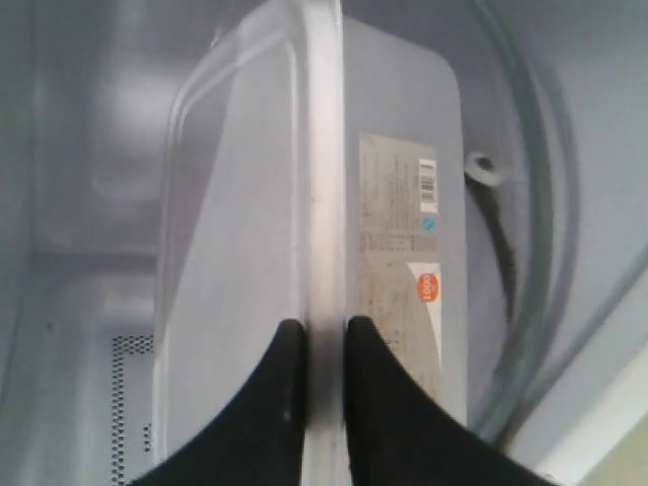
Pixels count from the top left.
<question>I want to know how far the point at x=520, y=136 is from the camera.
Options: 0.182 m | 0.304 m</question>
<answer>0.182 m</answer>
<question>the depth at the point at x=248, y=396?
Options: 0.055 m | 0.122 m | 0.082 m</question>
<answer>0.082 m</answer>
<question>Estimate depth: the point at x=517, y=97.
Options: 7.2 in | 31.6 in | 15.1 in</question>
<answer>7.2 in</answer>
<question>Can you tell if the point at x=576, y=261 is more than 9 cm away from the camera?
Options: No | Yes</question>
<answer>Yes</answer>
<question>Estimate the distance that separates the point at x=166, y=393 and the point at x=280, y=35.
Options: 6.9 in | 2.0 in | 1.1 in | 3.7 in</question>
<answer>6.9 in</answer>
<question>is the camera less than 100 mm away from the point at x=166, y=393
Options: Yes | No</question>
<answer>No</answer>
